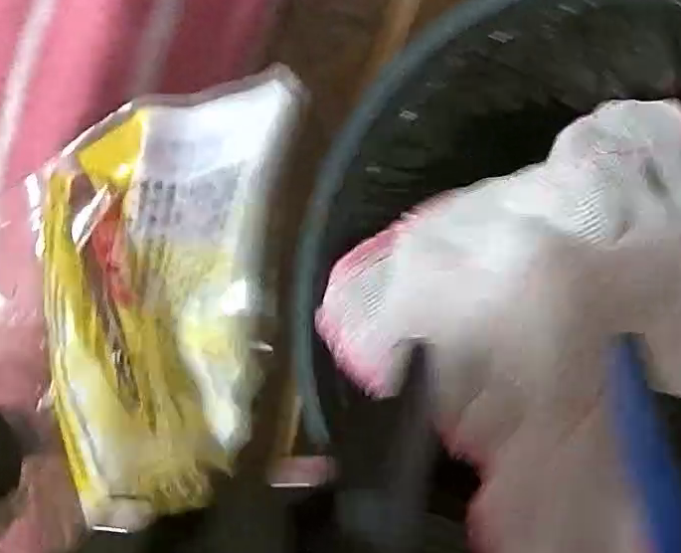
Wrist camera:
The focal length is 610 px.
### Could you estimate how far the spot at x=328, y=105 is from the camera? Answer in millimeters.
333 millimeters

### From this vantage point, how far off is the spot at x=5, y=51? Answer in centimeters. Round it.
25 centimeters

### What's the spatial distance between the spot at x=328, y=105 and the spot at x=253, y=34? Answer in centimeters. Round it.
7 centimeters

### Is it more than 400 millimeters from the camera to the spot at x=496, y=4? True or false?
false

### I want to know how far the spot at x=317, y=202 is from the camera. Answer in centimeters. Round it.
29 centimeters

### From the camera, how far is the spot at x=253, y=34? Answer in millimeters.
287 millimeters

